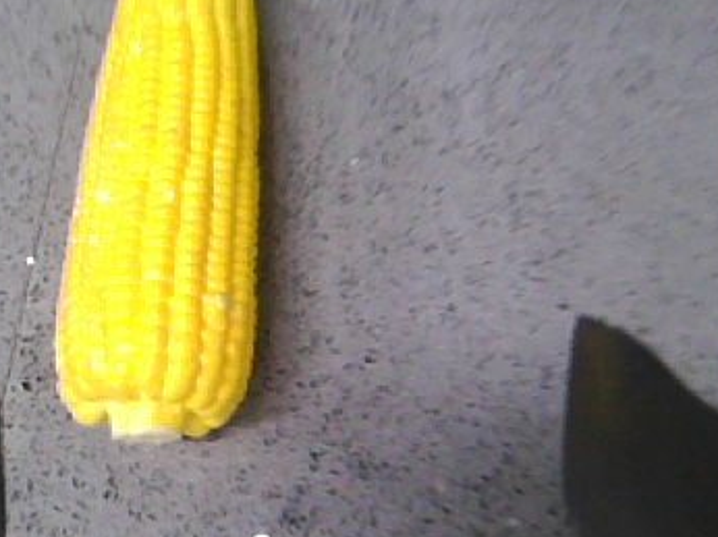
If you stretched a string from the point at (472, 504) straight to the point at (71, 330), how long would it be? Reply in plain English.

Close to 112 millimetres.

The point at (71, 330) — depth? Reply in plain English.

Somewhere near 251 millimetres.

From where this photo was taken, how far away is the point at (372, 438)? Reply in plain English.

I'd say 282 millimetres.

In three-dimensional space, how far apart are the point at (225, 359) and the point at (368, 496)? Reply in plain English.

They're about 55 millimetres apart.

